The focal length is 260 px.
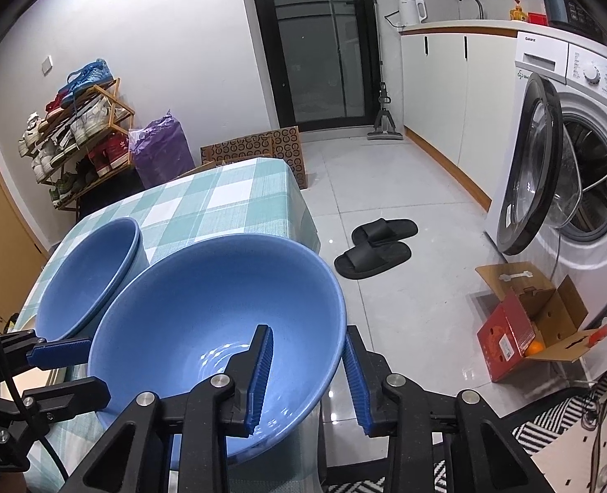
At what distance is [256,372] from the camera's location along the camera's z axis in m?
0.08

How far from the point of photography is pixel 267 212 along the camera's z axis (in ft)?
1.19

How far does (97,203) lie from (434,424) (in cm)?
158.2

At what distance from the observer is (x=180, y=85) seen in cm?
90.8

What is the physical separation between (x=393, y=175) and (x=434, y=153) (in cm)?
39.8

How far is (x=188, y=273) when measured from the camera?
0.636ft

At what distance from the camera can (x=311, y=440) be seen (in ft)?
0.54

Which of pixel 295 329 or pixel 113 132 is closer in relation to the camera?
pixel 295 329

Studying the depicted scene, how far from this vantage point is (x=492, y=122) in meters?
0.74

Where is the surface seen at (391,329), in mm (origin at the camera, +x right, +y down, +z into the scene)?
(249, 229, 653)

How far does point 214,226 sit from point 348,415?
51.0cm

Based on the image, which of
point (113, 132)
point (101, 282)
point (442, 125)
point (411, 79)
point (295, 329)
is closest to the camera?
point (295, 329)

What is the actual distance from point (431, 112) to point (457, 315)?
123.4cm

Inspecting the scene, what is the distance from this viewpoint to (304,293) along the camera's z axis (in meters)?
0.16

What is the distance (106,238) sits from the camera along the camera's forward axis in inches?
9.55

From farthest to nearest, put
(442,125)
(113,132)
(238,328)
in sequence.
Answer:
(442,125) → (113,132) → (238,328)

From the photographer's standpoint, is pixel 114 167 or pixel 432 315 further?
pixel 114 167

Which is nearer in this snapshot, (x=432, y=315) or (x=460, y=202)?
(x=432, y=315)

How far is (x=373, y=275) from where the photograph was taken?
807 millimetres

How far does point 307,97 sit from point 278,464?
1937 millimetres

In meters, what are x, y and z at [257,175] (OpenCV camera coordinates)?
(-0.087, -0.136, 0.464)

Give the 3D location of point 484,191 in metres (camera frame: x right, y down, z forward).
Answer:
(0.832, -0.276, 0.933)

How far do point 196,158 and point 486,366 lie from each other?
148.4cm
